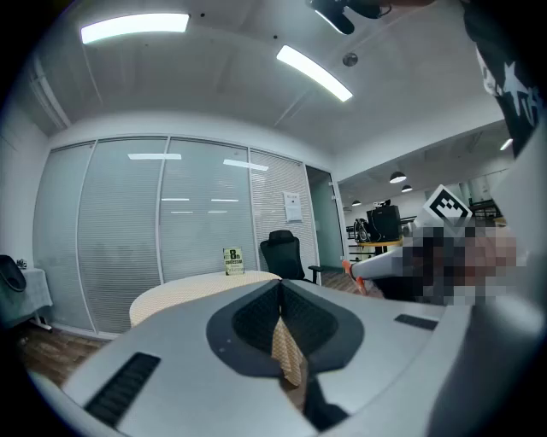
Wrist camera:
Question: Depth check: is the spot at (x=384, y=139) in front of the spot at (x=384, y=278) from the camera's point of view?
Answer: nope

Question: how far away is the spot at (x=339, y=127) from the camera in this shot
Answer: 2.60 m

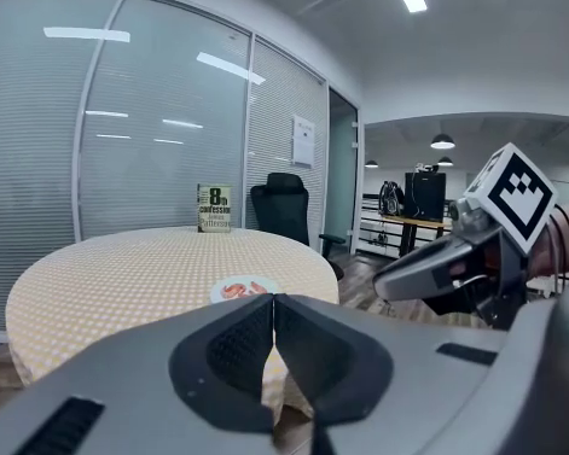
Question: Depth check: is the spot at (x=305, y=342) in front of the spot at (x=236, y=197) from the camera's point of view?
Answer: yep

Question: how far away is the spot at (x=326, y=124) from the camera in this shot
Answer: 1.93 m

